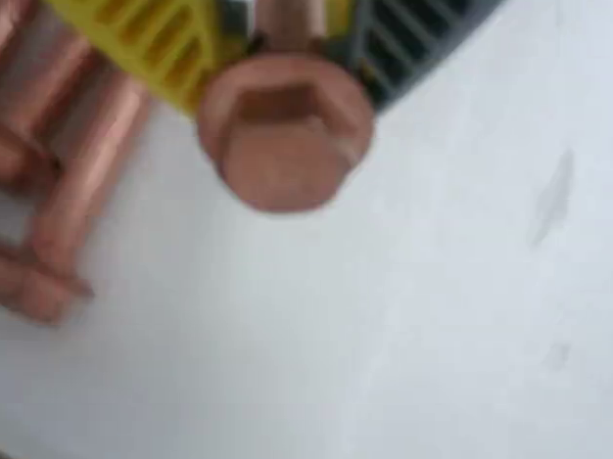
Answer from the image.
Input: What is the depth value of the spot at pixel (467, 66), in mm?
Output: Around 158mm.
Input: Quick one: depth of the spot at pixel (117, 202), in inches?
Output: 6.6in.
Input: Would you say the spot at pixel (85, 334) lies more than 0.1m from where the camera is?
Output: yes
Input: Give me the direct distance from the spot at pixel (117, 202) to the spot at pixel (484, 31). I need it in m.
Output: Somewhere around 0.145m.
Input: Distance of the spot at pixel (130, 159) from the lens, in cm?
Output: 16.3cm or so.
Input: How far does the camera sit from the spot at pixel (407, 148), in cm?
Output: Depth: 16.5cm.
